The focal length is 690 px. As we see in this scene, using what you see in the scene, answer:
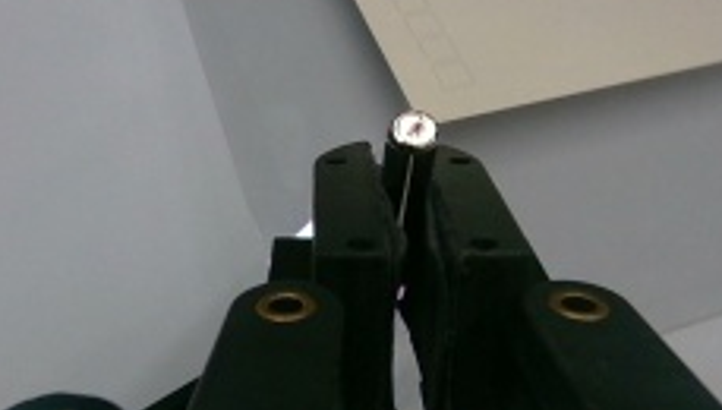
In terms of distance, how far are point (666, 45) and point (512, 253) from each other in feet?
0.52

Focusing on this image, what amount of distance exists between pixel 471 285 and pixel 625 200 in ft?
0.36

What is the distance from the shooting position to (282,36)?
0.20 metres

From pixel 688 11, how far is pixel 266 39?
134 mm

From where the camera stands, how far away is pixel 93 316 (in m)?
0.15

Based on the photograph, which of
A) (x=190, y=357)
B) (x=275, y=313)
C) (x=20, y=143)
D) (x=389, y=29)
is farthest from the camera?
(x=389, y=29)

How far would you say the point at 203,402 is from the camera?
0.06 meters

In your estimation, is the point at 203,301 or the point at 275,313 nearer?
the point at 275,313

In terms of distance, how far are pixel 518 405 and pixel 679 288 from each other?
0.10 meters

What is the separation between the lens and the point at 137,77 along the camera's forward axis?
0.19m

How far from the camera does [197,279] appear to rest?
0.16m

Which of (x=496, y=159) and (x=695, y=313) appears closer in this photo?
(x=695, y=313)

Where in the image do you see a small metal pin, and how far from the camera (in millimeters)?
[411, 134], 103 millimeters

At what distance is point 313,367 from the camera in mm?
67

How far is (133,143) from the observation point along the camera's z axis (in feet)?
0.58

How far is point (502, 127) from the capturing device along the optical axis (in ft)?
0.62

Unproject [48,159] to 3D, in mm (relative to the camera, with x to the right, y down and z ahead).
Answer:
(-80, -12, 173)

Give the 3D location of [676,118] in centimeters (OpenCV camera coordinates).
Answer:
(8.9, -2.4, 19.5)
